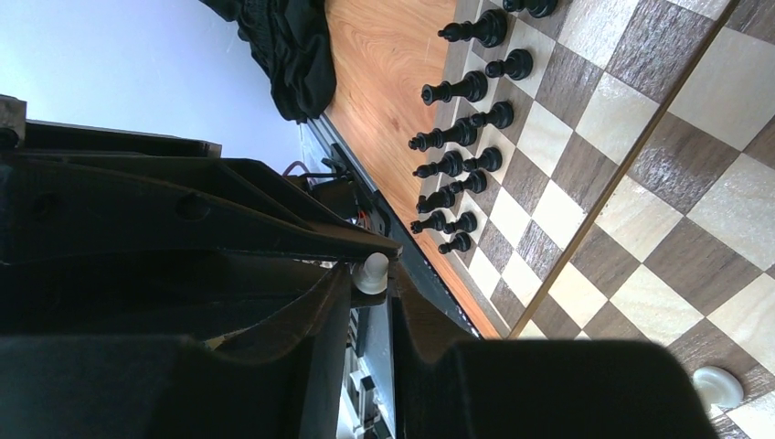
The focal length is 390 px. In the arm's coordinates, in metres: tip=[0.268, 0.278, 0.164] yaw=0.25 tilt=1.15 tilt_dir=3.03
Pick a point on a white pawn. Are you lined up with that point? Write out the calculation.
White pawn: pixel (719, 389)
Where the gripper would land if lowered vertically: (368, 268)
Offset right in the picture ~ 0.079 m
Offset up in the picture ~ -0.044 m
Picture right, in the arm's axes = (cos(yaw), sin(yaw)) = (cos(0.25), sin(0.25)) = (0.969, 0.247)
Picture up, in the arm's axes = (-sin(yaw), cos(yaw)) = (-0.247, 0.969)
Move = offset right * picture right + offset up * picture up = 0.079 * (0.969, 0.247) + (-0.044) * (-0.247, 0.969) = (0.087, -0.023) m
Goal = tip + move = (0.268, 0.278) + (0.087, -0.023) = (0.355, 0.255) m
Distance to move = sqrt(0.087**2 + (-0.023)**2) = 0.090 m
Lined up (within 0.02 m)? 0.090 >= 0.02, so no
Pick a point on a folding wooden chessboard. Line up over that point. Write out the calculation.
Folding wooden chessboard: pixel (622, 251)
Where the gripper would land if lowered vertically: (368, 268)
Offset right in the picture ~ 0.023 m
Offset up in the picture ~ -0.013 m (measured parallel to the ground, though from here the point appears above the landing spot)
Picture right, in the arm's axes = (cos(yaw), sin(yaw)) = (cos(0.25), sin(0.25)) = (0.969, 0.247)
Picture up, in the arm's axes = (-sin(yaw), cos(yaw)) = (-0.247, 0.969)
Move = offset right * picture right + offset up * picture up = 0.023 * (0.969, 0.247) + (-0.013) * (-0.247, 0.969) = (0.025, -0.007) m
Goal = tip + move = (0.268, 0.278) + (0.025, -0.007) = (0.293, 0.271) m
Distance to move = sqrt(0.025**2 + (-0.007)**2) = 0.026 m
Lined up before moving (within 0.02 m)? 0.026 >= 0.02, so no
